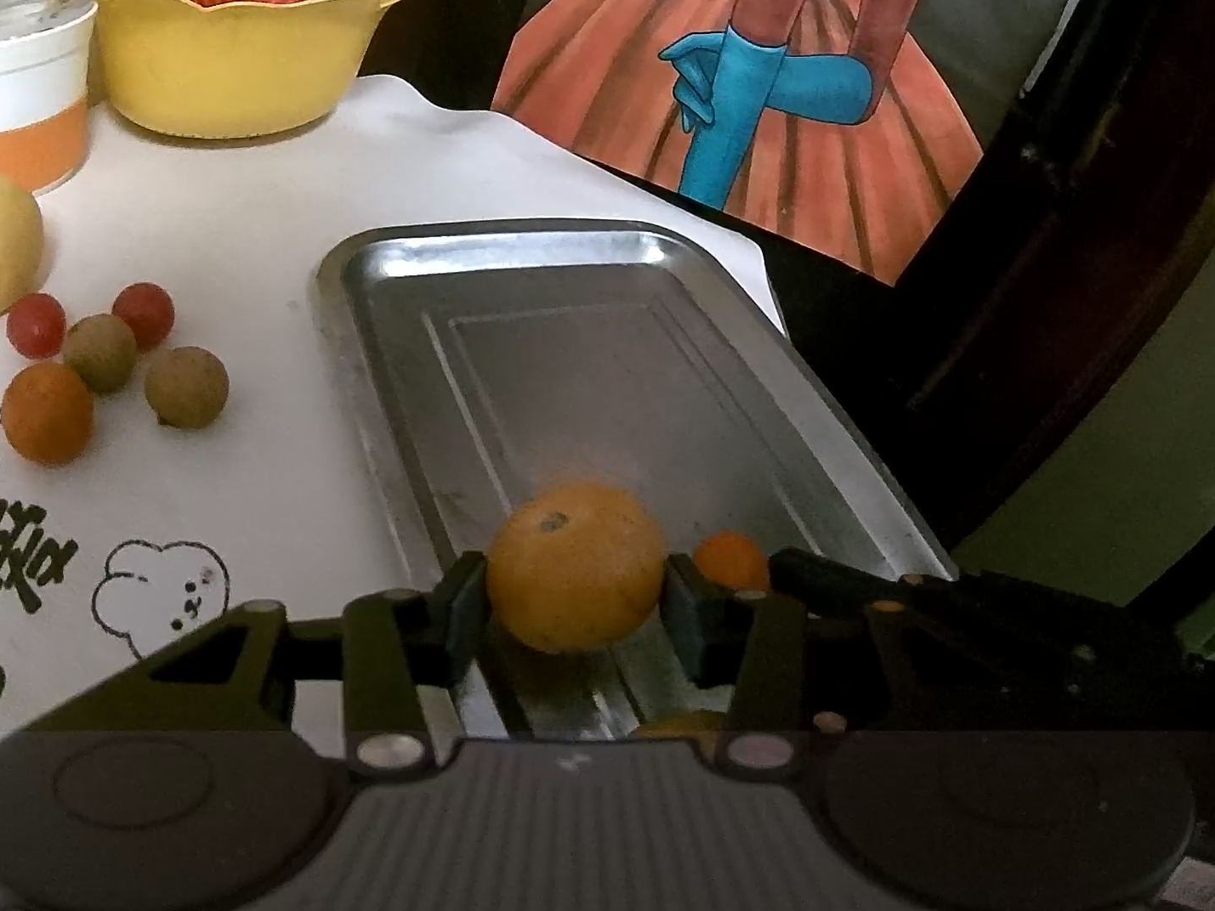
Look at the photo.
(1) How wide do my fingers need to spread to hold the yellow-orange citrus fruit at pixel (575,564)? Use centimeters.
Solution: 4 cm
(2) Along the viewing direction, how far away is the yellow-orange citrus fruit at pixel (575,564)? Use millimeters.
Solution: 130 mm
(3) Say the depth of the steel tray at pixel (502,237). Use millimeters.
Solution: 287 mm
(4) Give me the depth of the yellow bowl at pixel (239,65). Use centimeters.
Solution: 25 cm
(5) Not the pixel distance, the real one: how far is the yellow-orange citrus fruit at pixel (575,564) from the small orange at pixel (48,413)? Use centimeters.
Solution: 16 cm
